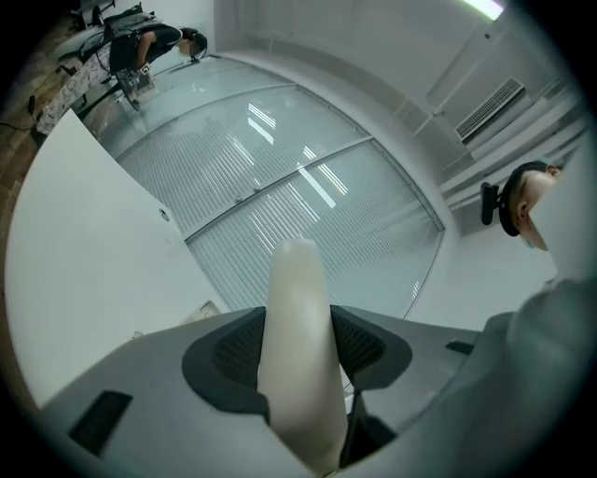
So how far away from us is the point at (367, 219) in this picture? 791 millimetres.
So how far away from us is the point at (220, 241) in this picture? 607 millimetres.
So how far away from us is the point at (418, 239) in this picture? 848 millimetres.
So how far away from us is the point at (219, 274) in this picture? 570 millimetres.
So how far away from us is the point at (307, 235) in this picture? 693 millimetres.
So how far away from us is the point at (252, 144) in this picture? 766 millimetres.
